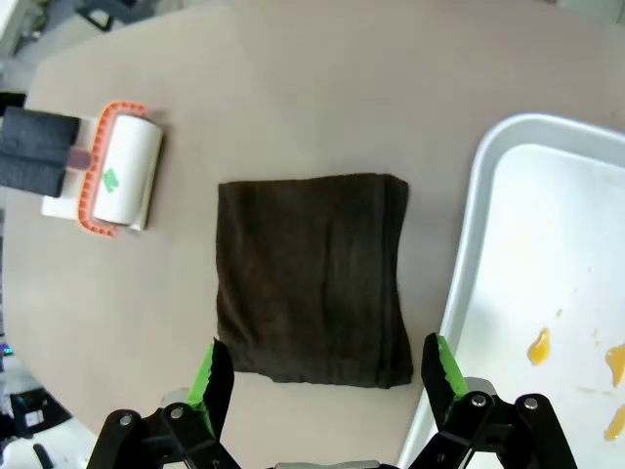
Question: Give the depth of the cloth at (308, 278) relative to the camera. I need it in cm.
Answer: 27.2

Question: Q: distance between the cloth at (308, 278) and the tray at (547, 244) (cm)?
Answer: 18.1

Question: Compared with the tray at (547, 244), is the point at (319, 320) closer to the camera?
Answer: no

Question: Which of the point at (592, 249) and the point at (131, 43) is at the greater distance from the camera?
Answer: point at (131, 43)

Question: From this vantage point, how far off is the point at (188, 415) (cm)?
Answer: 8.4

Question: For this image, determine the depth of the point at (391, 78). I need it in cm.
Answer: 25.7

